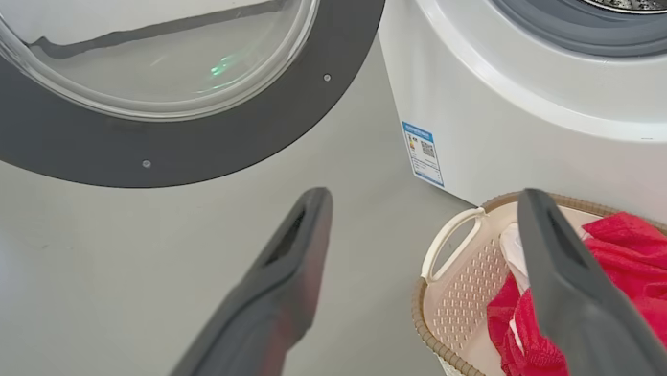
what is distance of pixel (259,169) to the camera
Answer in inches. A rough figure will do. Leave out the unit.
37
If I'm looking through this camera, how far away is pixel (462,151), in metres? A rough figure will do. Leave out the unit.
0.63
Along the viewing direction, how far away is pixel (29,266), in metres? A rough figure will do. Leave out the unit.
0.94
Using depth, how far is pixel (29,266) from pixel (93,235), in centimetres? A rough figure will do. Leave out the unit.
11
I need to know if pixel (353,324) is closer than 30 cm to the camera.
no
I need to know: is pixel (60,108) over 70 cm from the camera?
no
